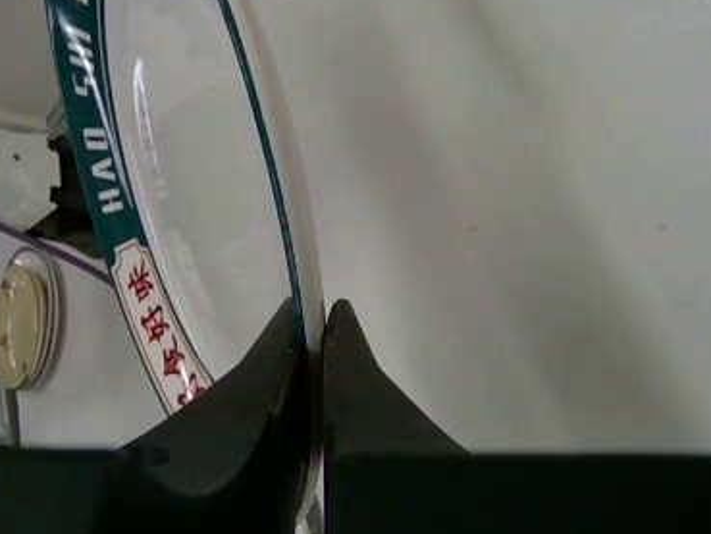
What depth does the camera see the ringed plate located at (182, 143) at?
222 mm
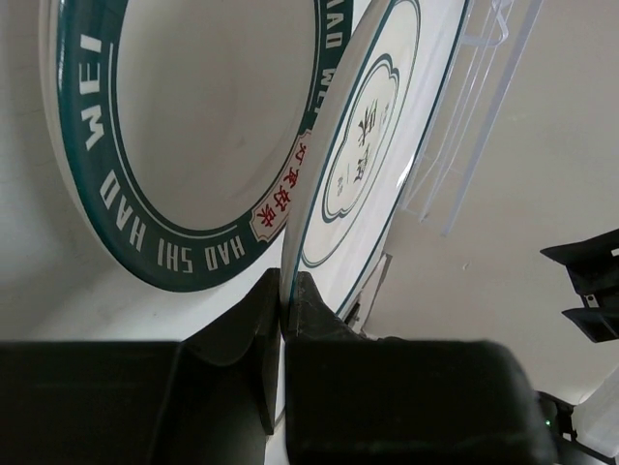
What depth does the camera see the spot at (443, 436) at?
29 mm
